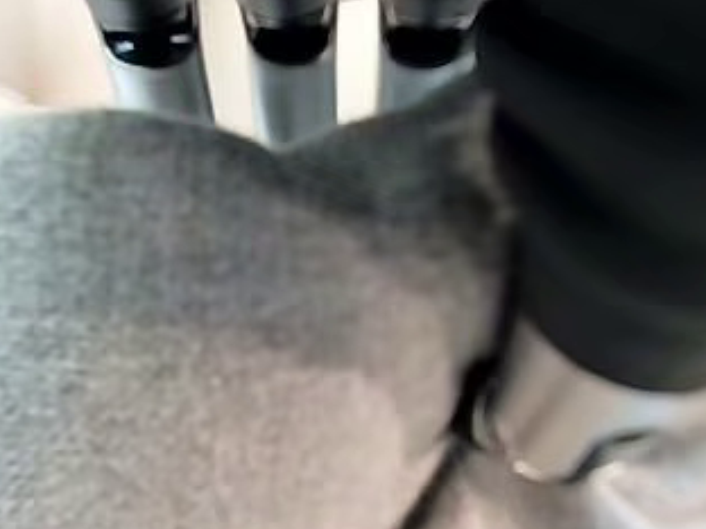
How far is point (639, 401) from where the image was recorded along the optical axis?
78mm

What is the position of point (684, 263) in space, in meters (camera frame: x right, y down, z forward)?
(0.030, 0.000, 0.062)

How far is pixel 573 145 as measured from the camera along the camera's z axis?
62mm

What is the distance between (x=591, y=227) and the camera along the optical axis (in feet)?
0.21

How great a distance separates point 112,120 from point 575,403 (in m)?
0.06

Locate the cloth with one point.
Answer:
[123,473]

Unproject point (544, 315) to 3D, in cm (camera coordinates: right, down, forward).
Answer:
(2.1, 0.6, 7.6)

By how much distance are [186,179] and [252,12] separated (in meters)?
0.04

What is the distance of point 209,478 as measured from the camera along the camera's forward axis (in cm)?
7.7

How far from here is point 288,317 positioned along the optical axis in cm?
8.3

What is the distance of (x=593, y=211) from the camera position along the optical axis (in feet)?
0.21

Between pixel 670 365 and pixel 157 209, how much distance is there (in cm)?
6.0

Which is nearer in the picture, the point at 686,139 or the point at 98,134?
the point at 686,139

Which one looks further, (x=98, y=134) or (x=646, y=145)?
(x=98, y=134)

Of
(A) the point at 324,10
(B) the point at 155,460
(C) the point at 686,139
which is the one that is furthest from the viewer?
(A) the point at 324,10

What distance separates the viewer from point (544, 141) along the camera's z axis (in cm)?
6.5

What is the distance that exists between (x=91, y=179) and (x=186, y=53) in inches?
2.09

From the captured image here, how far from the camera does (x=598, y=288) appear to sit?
2.68 inches
